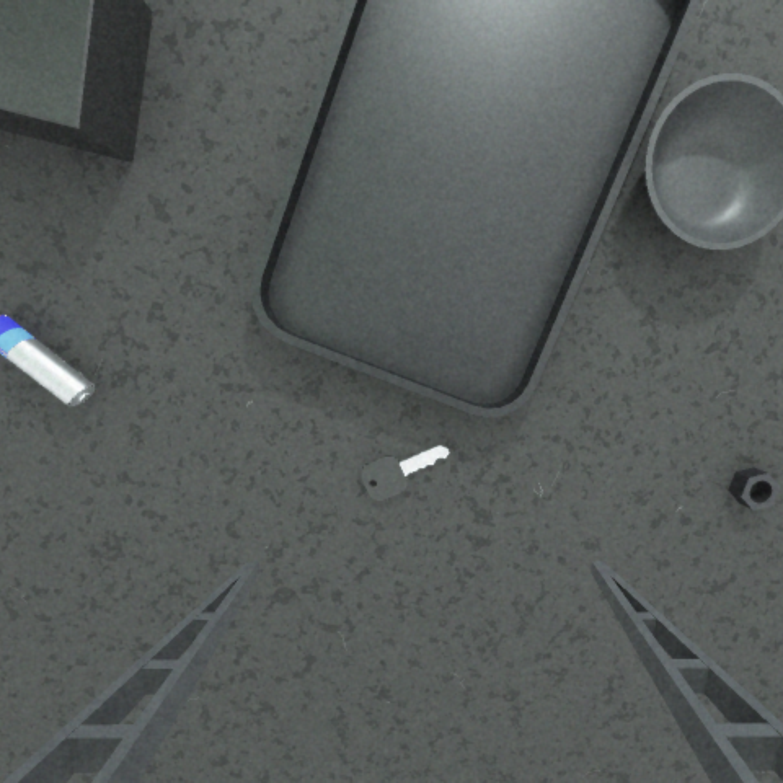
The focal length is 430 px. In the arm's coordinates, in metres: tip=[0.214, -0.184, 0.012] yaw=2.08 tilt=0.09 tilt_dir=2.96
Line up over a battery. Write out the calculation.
Battery: at (36, 359)
Going straight down, the gripper lands at: (416, 475)
Offset right in the image ≈ -0.178 m
Offset up in the image ≈ 0.064 m
Image right, in the arm's axes = (cos(yaw), sin(yaw)) = (cos(2.08), sin(2.08)) = (-0.487, 0.873)
Image up, in the arm's axes = (-sin(yaw), cos(yaw)) = (-0.873, -0.487)
Move = offset right × image right + offset up × image up = -0.178 × (-0.487, 0.873) + 0.064 × (-0.873, -0.487) = (0.031, -0.187) m
Target = tip + move = (0.214, -0.184) + (0.031, -0.187) = (0.245, -0.371) m
Distance to move = √(0.031² + (-0.187)²) = 0.190 m
Lined up before the move (within 0.02 m)? 0.190 ≥ 0.02, so no
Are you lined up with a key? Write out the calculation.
Key: at (395, 472)
Going straight down, the gripper lands at: (416, 475)
Offset right in the image ≈ -0.011 m
Offset up in the image ≈ 0.003 m
Image right, in the arm's axes = (cos(yaw), sin(yaw)) = (cos(2.08), sin(2.08)) = (-0.487, 0.873)
Image up, in the arm's axes = (-sin(yaw), cos(yaw)) = (-0.873, -0.487)
Move = offset right × image right + offset up × image up = -0.011 × (-0.487, 0.873) + 0.003 × (-0.873, -0.487) = (0.003, -0.011) m
Target = tip + move = (0.214, -0.184) + (0.003, -0.011) = (0.217, -0.195) m
Distance to move = √(0.003² + (-0.011)²) = 0.011 m
Lined up (within 0.02 m)? 0.011 < 0.02, so yes
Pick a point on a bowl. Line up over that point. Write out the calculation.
Bowl: at (725, 162)
Going straight down, the gripper lands at: (416, 475)
Offset right in the image ≈ 0.155 m
Offset up in the image ≈ 0.162 m
Image right, in the arm's axes = (cos(yaw), sin(yaw)) = (cos(2.08), sin(2.08)) = (-0.487, 0.873)
Image up, in the arm's axes = (-sin(yaw), cos(yaw)) = (-0.873, -0.487)
Move = offset right × image right + offset up × image up = 0.155 × (-0.487, 0.873) + 0.162 × (-0.873, -0.487) = (-0.217, 0.056) m
Target = tip + move = (0.214, -0.184) + (-0.217, 0.056) = (-0.003, -0.128) m
Distance to move = √((-0.217)² + 0.056²) = 0.224 m
Lined up before the move (within 0.02 m)? 0.224 ≥ 0.02, so no
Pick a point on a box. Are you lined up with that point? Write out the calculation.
Box: at (33, 67)
Going straight down, the gripper lands at: (416, 475)
Offset right in the image ≈ -0.148 m
Offset up in the image ≈ 0.176 m
Image right, in the arm's axes = (cos(yaw), sin(yaw)) = (cos(2.08), sin(2.08)) = (-0.487, 0.873)
Image up, in the arm's axes = (-sin(yaw), cos(yaw)) = (-0.873, -0.487)
Move = offset right × image right + offset up × image up = -0.148 × (-0.487, 0.873) + 0.176 × (-0.873, -0.487) = (-0.082, -0.215) m
Target = tip + move = (0.214, -0.184) + (-0.082, -0.215) = (0.132, -0.399) m
Distance to move = √((-0.082)² + (-0.215)²) = 0.230 m
Lined up (within 0.02 m)? 0.230 ≥ 0.02, so no
